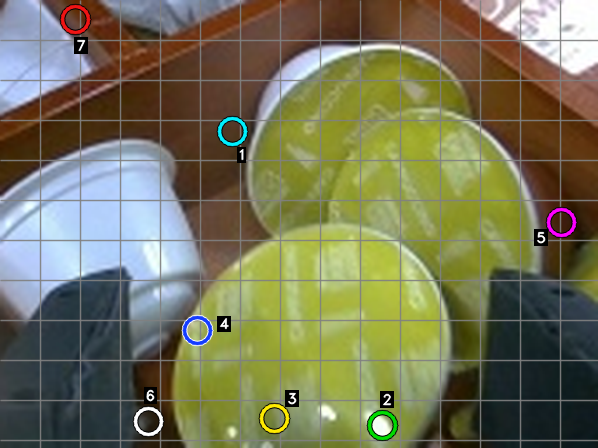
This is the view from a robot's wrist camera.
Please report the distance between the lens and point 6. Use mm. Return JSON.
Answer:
{"estimate_mm": 155}
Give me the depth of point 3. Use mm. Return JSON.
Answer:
{"estimate_mm": 122}
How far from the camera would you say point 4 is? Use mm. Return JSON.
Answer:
{"estimate_mm": 137}
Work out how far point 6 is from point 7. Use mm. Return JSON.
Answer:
{"estimate_mm": 94}
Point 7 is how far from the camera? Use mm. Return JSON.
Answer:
{"estimate_mm": 178}
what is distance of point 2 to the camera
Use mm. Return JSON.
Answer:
{"estimate_mm": 120}
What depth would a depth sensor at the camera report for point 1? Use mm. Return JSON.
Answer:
{"estimate_mm": 193}
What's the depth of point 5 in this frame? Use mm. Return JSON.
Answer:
{"estimate_mm": 158}
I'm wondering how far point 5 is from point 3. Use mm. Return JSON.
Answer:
{"estimate_mm": 74}
